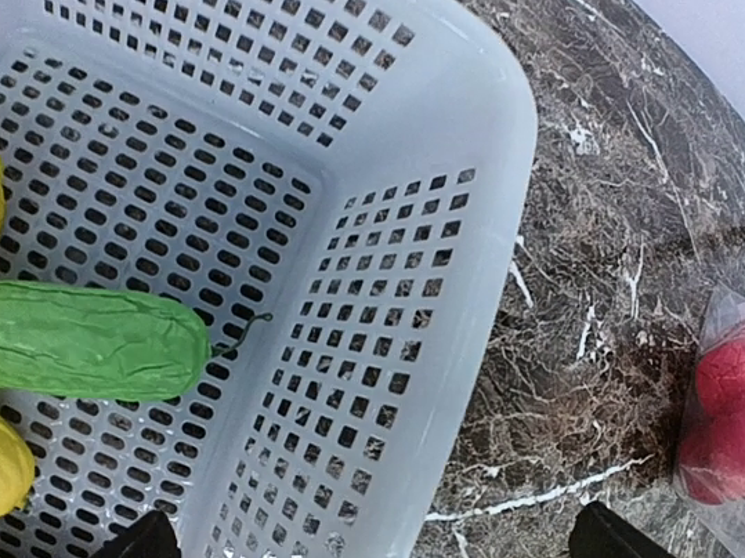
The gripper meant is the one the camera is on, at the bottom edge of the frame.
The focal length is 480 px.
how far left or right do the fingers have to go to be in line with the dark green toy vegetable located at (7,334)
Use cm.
Estimate: 12.6 centimetres left.

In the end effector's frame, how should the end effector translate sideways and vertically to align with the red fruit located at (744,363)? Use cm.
Go 27.9 centimetres right and 7.5 centimetres down.

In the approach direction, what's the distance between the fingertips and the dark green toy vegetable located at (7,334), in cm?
Around 4.9 centimetres to go.

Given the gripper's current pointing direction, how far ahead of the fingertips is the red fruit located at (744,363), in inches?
6.5 inches more.

